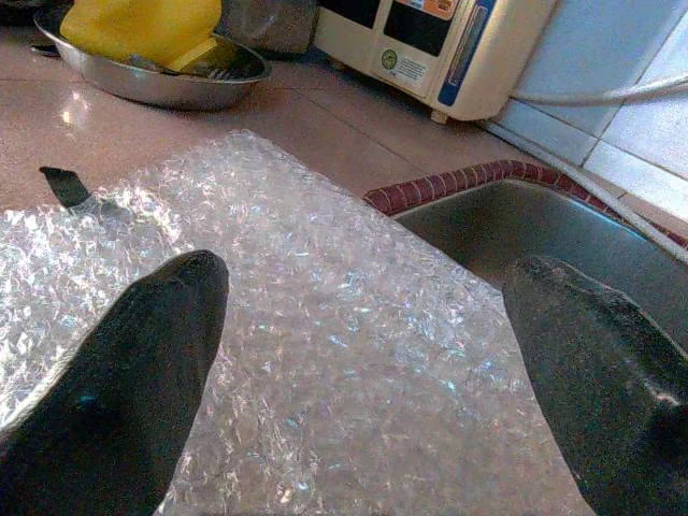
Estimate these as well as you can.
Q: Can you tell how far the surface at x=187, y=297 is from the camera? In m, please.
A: 0.079 metres
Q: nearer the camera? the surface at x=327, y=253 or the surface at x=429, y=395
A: the surface at x=429, y=395
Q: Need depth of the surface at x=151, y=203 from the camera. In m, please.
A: 0.169 metres
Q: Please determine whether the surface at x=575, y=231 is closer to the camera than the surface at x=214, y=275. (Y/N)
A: N
